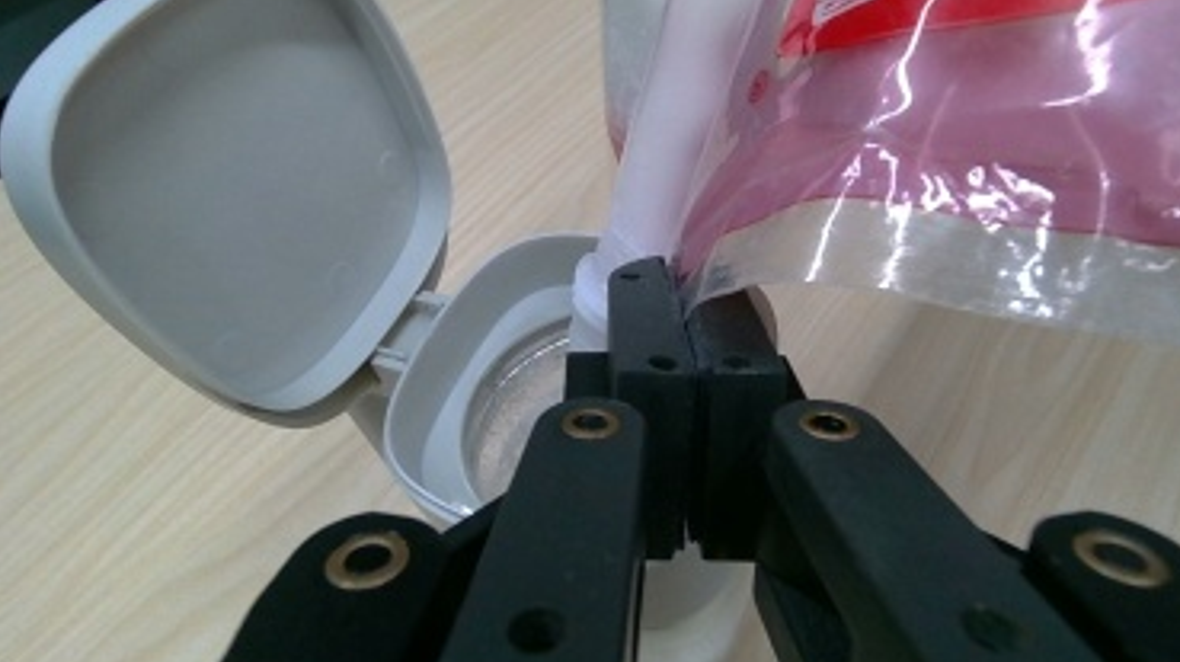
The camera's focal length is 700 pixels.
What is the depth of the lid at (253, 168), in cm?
12.3
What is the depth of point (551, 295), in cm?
17.4
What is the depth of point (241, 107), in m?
0.12
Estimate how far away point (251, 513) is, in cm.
24.9
